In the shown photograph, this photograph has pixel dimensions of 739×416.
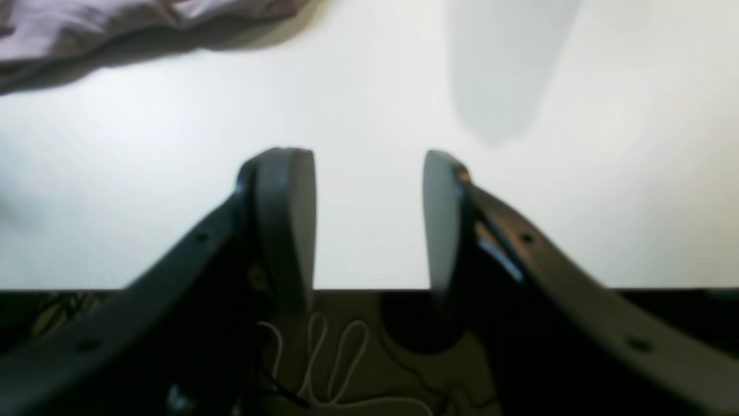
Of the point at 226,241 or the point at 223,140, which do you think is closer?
the point at 226,241

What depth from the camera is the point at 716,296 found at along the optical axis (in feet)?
0.872

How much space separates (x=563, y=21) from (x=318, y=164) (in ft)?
0.756

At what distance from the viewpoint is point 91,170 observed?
233 mm

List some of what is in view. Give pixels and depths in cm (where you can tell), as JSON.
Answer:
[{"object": "t-shirt", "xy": [85, 4], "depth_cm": 24.9}, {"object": "loose white cable", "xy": [343, 355]}]

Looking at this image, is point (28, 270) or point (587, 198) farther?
point (587, 198)

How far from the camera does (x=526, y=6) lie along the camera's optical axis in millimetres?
313

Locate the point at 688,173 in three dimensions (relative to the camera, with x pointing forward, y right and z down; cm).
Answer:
(29.2, 23.5, -2.6)

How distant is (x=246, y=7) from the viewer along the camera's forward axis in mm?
269

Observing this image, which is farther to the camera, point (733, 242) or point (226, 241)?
point (733, 242)

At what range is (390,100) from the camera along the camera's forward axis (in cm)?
27.3

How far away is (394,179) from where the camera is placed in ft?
0.842

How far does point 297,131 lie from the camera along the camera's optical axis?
0.257m

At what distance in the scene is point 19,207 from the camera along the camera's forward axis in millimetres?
222

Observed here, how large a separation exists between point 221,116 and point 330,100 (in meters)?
0.071

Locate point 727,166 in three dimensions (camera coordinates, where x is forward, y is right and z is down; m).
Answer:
(0.299, 0.270, -0.031)

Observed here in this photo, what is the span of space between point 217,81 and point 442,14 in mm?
171

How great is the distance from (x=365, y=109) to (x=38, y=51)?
8.08 inches
